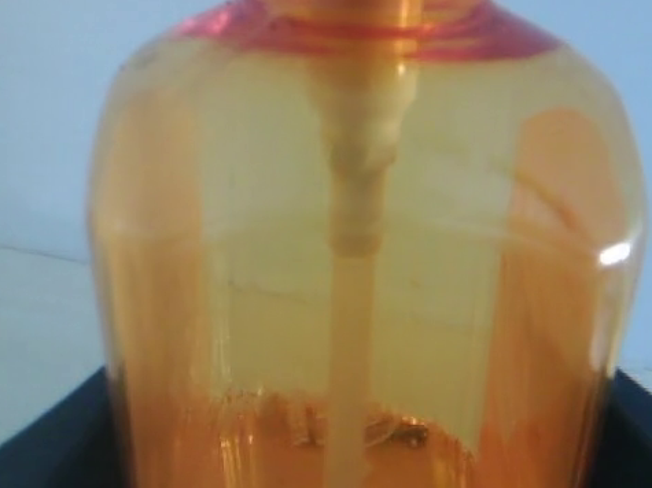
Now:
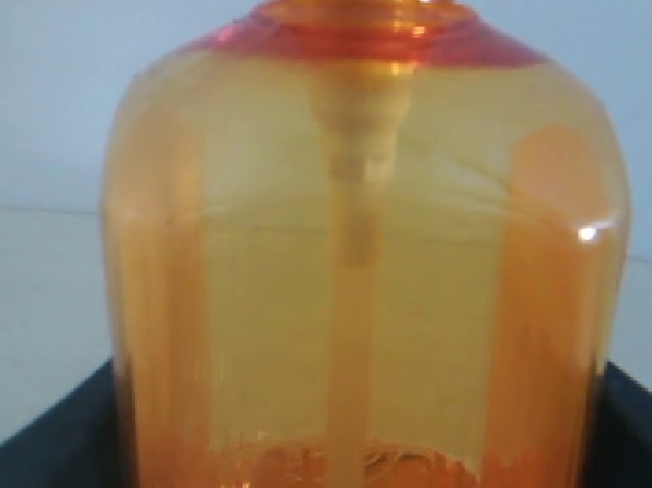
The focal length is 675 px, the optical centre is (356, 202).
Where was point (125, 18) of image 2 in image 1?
[82, 107]
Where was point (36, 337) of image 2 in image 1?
out of view
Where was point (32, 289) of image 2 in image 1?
out of view
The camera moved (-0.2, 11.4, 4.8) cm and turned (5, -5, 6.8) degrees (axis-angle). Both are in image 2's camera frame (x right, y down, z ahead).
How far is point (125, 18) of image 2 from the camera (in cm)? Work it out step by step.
Same point in image 1: (82, 107)
Lens distortion: small
Corrected for the turn = (82, 107) rotated by (-5, 5, -6.8) degrees = (144, 197)
Parallax in y = 197 - 18 = 179 px
Pixels from centre = 197 - 202 = -5 px
Depth = (focal length * move down - pixels from centre * move ahead) / parallax = (675 * 11.4 - (-5) * 4.8) / 179 = (7695 - (-24)) / 179 = 7719 / 179 = 43.1 cm
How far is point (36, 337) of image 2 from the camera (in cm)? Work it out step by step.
Same point in image 1: out of view, so can't triangulate
Depth ~ 37.1 cm
